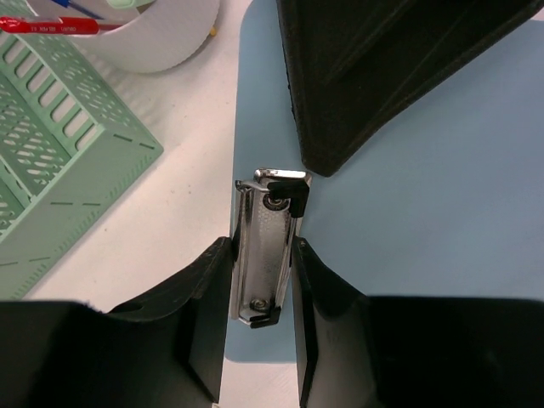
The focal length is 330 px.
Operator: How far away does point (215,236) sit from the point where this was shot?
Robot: Approx. 32.5 cm.
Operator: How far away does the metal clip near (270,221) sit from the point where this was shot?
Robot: Approx. 13.4 cm.
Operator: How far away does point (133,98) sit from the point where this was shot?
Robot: Approx. 34.3 cm.
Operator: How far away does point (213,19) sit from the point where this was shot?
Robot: Approx. 30.3 cm.
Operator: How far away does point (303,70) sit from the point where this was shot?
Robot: Approx. 9.5 cm.
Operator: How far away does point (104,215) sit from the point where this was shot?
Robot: Approx. 34.7 cm.
